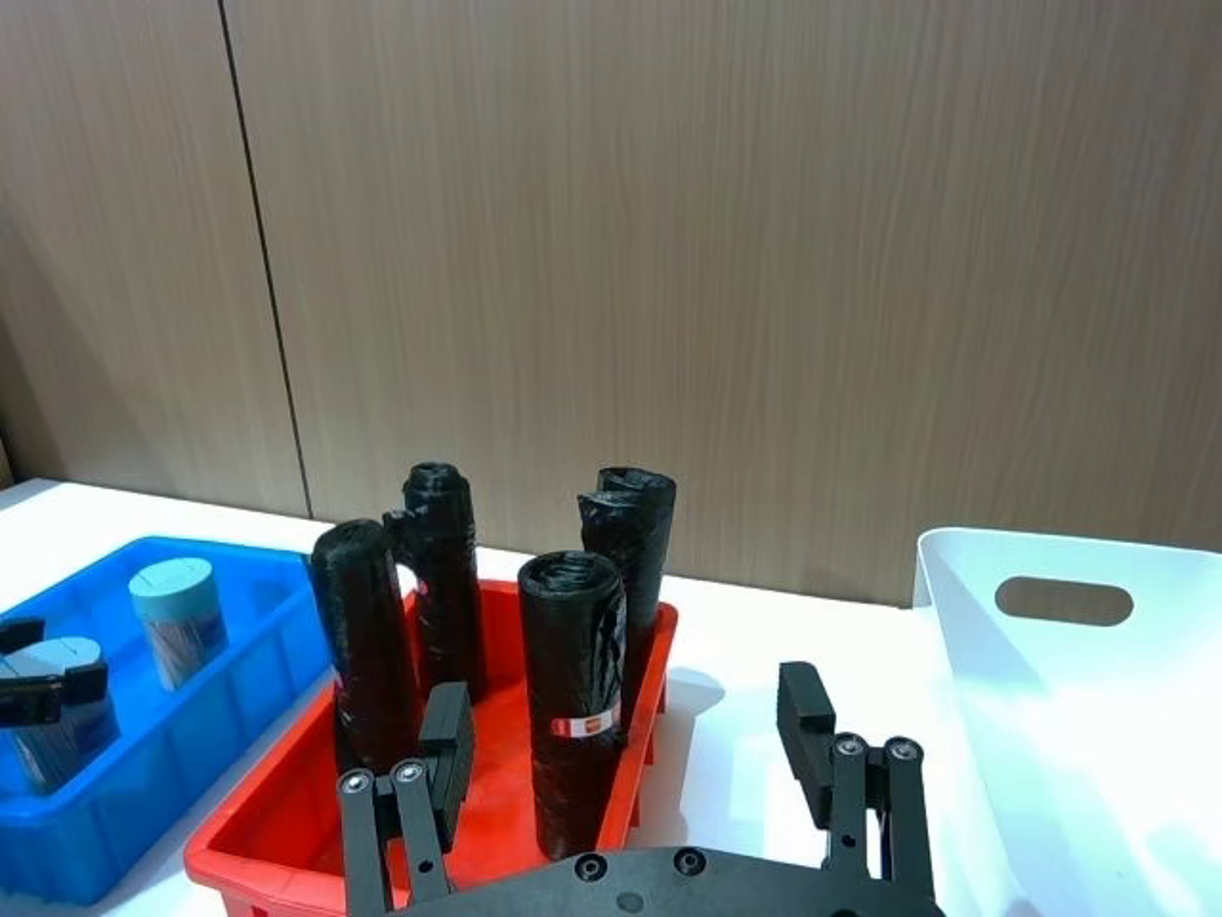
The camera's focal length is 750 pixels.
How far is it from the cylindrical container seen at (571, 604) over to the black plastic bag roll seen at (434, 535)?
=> Going straight from the cylindrical container seen at (571, 604) to the black plastic bag roll seen at (434, 535) covers 15.3 cm.
